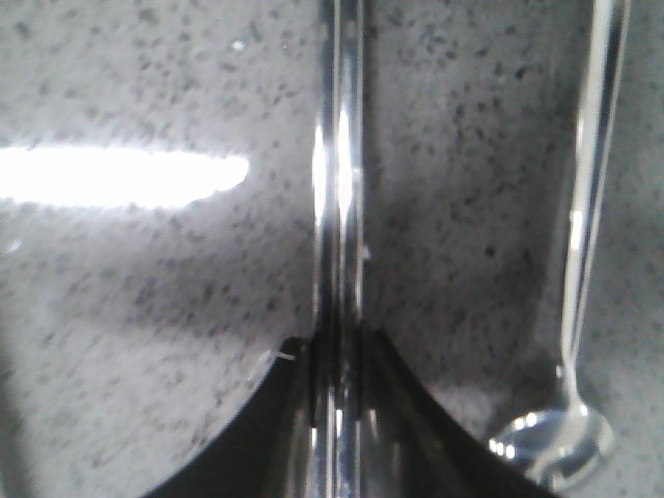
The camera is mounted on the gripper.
When the spot at pixel (224, 450) and the spot at pixel (595, 117) are compared by distance to the camera, the closer is the spot at pixel (224, 450).
The range from the camera to the spot at pixel (538, 93) is 0.111 m.
The distance between the lens and the spot at pixel (619, 64) is 0.109 m.
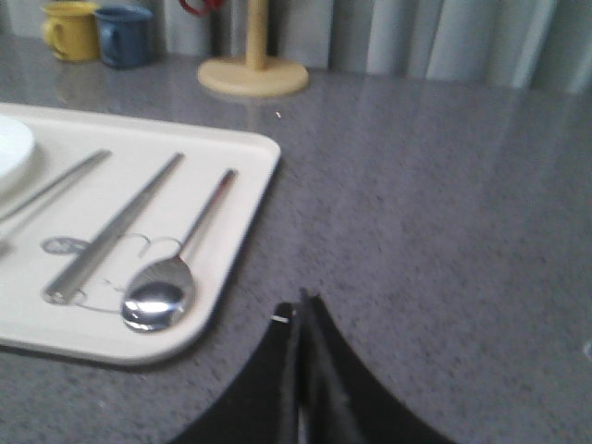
When the spot at pixel (504, 54) and the spot at pixel (546, 176) are compared by distance to the camera, the closer is the spot at pixel (546, 176).
The range from the camera to the spot at pixel (366, 414) is 0.067 m.
The distance between the lens and the spot at pixel (293, 76) is 0.591 m.
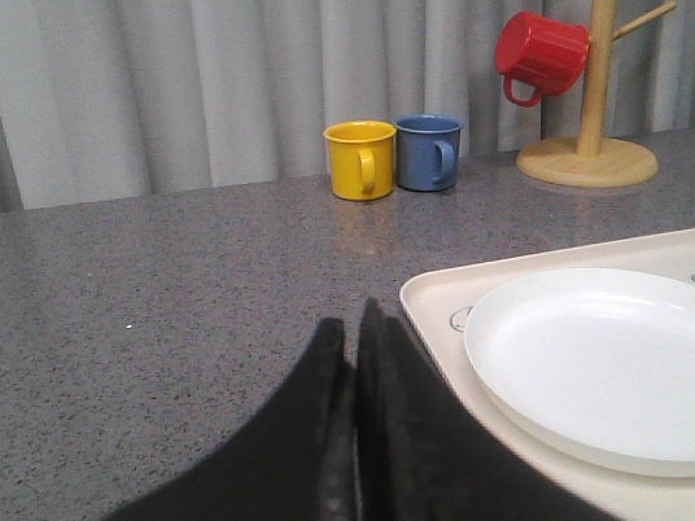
When the spot at pixel (503, 503) and the spot at pixel (276, 115) are compared by distance to the camera, the closer is the spot at pixel (503, 503).
The range from the camera to the spot at pixel (410, 71) is 0.737 m.
The distance between the lens and the spot at pixel (283, 90) is 0.717 m.
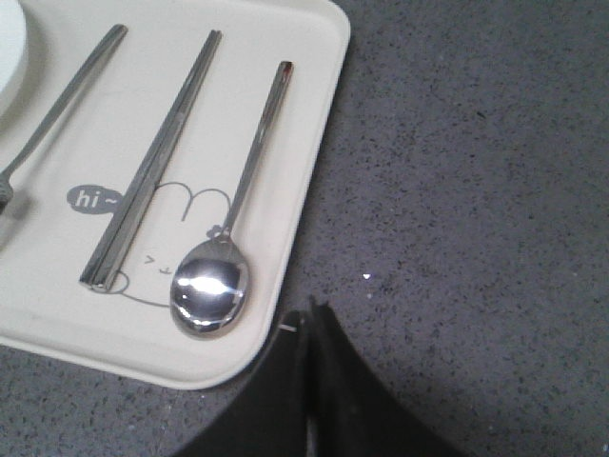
The range from the camera to the spot at pixel (16, 106) is 0.287 m.
The distance between the lens and the spot at pixel (96, 142) is 0.277 m.
